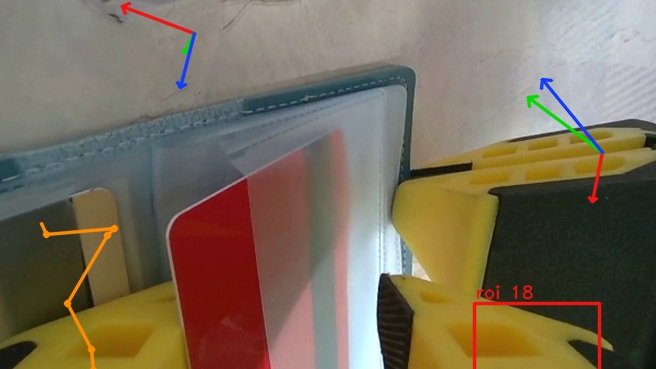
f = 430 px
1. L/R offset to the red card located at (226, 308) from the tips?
left: 13 millimeters
